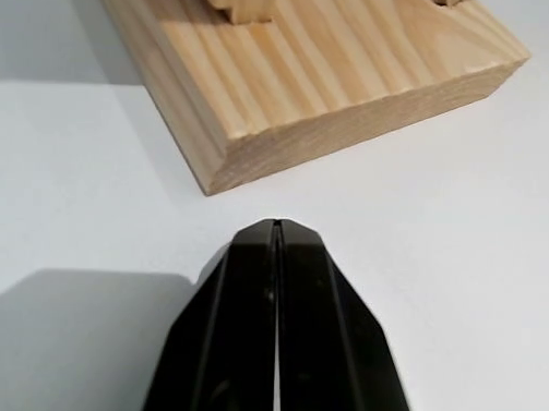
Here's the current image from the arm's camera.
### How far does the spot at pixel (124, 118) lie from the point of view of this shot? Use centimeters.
11.5 cm

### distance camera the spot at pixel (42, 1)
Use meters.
0.128 m

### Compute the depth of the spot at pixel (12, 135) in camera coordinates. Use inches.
4.0 in

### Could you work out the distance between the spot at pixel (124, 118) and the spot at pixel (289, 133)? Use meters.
0.058 m

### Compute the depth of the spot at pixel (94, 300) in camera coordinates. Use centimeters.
8.9 cm

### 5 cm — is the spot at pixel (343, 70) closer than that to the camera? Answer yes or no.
no

